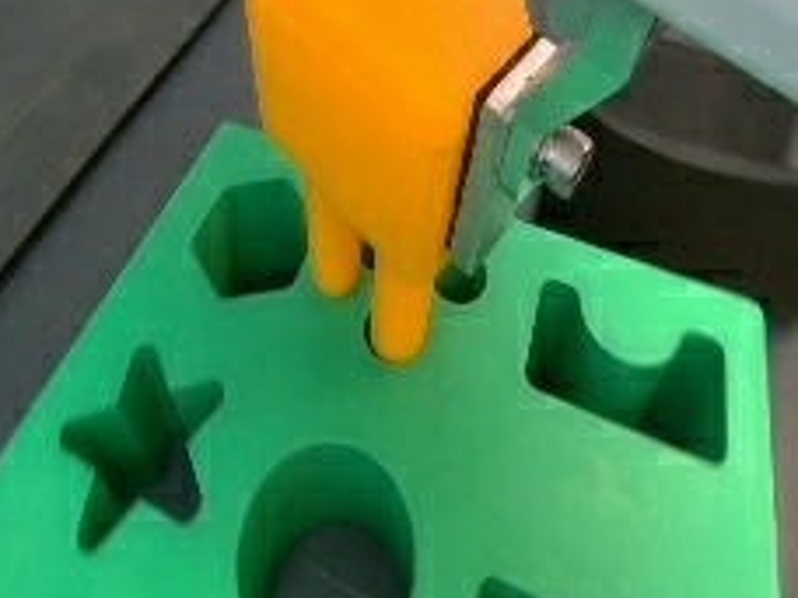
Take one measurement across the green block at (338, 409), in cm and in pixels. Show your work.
Physical span ≈ 24.5 cm
Endpoints: (33, 409), (764, 409)
Span in the image = 764 - 33 = 731 px
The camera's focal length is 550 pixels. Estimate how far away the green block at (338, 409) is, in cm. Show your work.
Distance from the camera = focal length * physical span / span in the image = 550 * 24.5 / 731 = 18.4 cm
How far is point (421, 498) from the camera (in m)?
0.17
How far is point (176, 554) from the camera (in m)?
0.16
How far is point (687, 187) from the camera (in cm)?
22.8
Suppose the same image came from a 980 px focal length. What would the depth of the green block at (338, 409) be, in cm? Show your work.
Distance from the camera = focal length * physical span / span in the image = 980 * 24.5 / 731 = 32.8 cm
